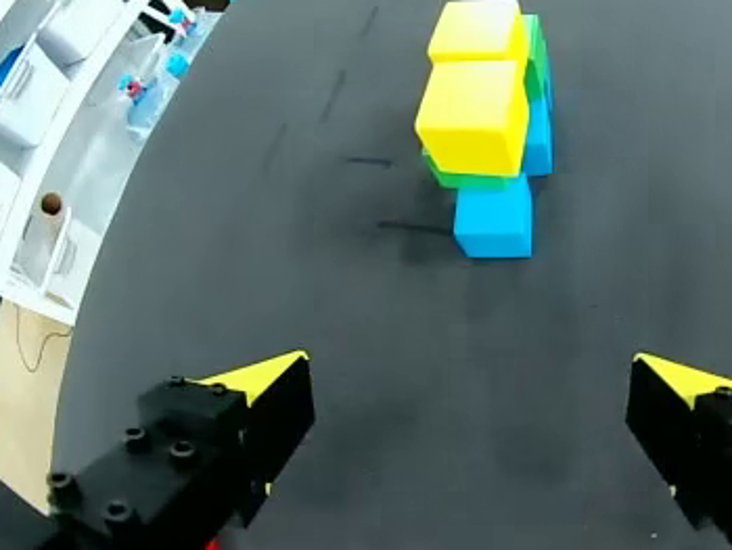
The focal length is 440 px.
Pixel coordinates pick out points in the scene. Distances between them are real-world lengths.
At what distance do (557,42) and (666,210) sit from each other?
12.8 centimetres

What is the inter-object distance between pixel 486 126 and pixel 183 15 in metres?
1.518

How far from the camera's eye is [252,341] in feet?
0.821

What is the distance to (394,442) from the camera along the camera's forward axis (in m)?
0.199

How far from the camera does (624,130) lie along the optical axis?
0.189 metres

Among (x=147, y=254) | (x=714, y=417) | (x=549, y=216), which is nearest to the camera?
(x=714, y=417)

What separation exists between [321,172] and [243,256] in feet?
0.236

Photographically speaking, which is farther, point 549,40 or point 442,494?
point 549,40

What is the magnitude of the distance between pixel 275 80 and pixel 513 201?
0.233 metres

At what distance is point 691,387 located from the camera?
70 millimetres

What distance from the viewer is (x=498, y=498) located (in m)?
0.171

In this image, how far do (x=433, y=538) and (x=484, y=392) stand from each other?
76 millimetres

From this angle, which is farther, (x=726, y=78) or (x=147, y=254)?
(x=147, y=254)

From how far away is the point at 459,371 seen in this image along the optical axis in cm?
19.5

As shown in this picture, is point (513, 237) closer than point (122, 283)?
Yes

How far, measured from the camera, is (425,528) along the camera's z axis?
18.0 cm

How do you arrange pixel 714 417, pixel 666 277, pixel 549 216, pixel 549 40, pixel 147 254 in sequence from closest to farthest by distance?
pixel 714 417, pixel 666 277, pixel 549 216, pixel 549 40, pixel 147 254

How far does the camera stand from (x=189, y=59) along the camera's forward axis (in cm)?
114.4

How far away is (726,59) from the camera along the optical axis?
0.551 feet

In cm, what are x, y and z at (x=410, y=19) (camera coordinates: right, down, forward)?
(2.6, -18.3, 27.9)

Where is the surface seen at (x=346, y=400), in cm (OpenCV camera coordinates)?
(-1.2, 6.3, 21.6)

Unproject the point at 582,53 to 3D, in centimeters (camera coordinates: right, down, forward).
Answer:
(12.4, -13.0, 21.2)

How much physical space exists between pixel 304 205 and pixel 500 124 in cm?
16.0
